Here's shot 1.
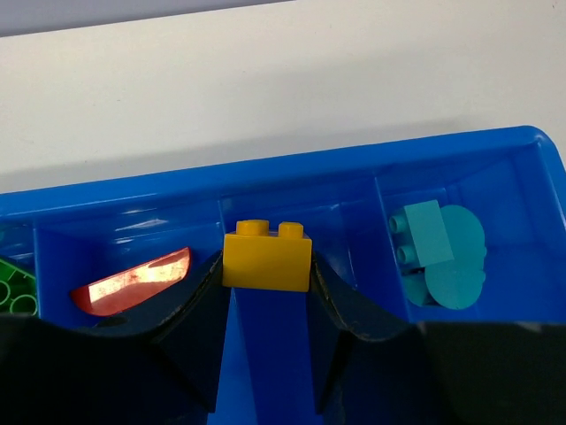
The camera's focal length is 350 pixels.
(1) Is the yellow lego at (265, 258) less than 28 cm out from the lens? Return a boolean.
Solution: true
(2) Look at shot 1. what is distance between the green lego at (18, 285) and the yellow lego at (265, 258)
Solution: My estimate is 14.7 cm.
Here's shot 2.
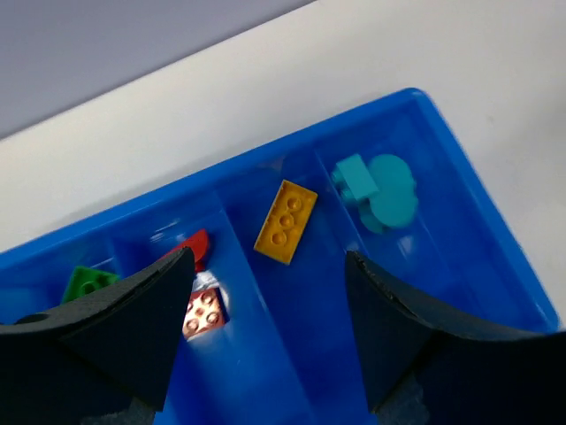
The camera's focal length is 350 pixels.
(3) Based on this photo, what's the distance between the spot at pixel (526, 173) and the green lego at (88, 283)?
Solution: approx 40.8 cm
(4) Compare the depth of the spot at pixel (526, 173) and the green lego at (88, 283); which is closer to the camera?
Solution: The green lego at (88, 283).
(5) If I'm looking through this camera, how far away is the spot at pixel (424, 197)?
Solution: 29.1 cm from the camera.
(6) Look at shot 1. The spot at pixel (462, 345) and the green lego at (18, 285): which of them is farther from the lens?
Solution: The green lego at (18, 285) sits farther back.
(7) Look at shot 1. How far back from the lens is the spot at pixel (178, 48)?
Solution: That's 24.9 cm.
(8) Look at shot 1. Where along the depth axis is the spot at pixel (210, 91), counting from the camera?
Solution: 24.6 cm.
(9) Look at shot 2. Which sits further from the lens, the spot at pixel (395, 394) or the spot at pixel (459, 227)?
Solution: The spot at pixel (459, 227), by depth.
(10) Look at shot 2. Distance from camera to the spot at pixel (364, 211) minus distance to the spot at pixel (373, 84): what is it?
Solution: Just about -6.1 cm.
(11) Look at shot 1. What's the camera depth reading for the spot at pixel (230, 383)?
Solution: 20.4 cm from the camera.
